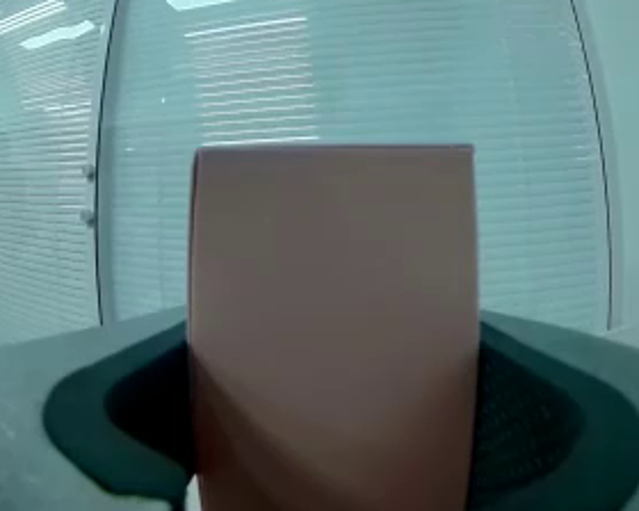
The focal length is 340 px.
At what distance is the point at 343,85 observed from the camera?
596mm

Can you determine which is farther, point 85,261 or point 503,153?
point 85,261

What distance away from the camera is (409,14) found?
54.1 centimetres

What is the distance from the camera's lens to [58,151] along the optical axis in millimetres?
749

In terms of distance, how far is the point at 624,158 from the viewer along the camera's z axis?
1.627 ft

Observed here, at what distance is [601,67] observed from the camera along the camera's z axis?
0.469m

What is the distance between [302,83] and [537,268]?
0.576 meters

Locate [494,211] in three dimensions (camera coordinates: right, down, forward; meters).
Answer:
(0.318, -0.067, 0.587)

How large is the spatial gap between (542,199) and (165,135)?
0.778m

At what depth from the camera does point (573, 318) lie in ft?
1.932

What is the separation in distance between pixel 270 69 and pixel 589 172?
2.187ft

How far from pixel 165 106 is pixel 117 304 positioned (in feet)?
1.544

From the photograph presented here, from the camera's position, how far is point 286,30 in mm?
594

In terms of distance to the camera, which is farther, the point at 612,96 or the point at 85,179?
the point at 85,179

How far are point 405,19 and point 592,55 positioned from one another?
0.390m

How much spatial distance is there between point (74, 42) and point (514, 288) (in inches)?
46.96

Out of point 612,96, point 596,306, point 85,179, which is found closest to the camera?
point 612,96

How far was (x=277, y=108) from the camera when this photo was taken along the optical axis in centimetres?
62.9

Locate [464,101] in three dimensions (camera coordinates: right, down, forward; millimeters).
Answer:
(272, -273, 558)

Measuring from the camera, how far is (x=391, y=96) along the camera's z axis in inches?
22.98

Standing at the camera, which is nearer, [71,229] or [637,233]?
[637,233]

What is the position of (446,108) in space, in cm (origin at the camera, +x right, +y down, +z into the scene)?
(23.7, -26.2, 56.8)

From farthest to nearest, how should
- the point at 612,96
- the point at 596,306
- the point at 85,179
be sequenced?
the point at 85,179, the point at 596,306, the point at 612,96
